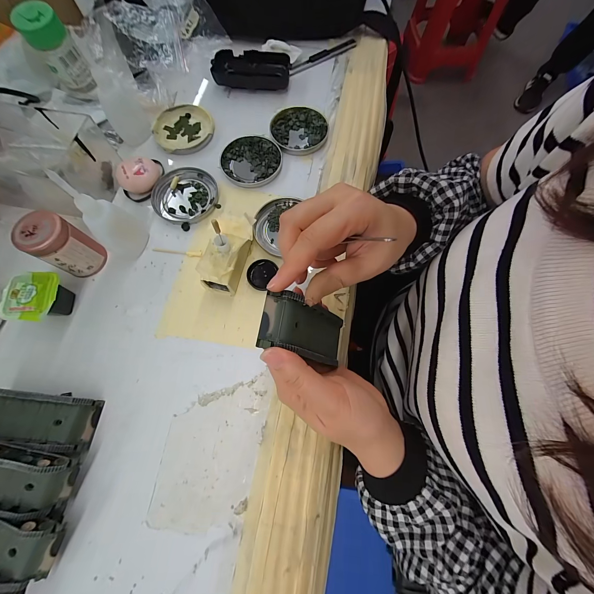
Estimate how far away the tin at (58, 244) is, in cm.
27.2
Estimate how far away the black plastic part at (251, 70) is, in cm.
38.0
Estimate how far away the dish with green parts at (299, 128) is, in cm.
35.5
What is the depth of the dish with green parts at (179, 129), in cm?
35.9
